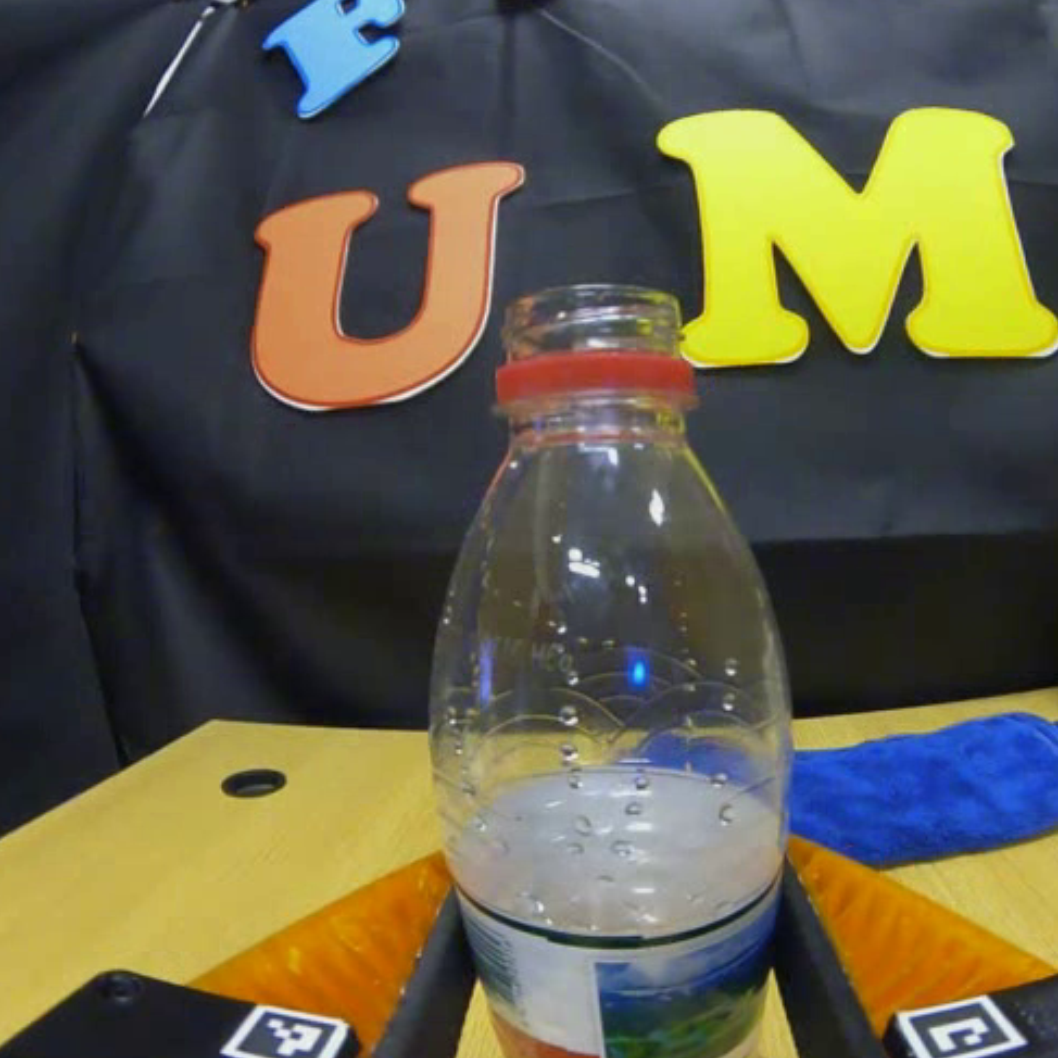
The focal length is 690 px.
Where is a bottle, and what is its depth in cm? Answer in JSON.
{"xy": [611, 696], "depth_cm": 9.1}
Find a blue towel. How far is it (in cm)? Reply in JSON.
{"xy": [970, 787], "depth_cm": 35.2}
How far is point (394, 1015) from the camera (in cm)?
7.6
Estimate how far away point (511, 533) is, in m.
0.098
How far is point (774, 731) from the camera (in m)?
0.102
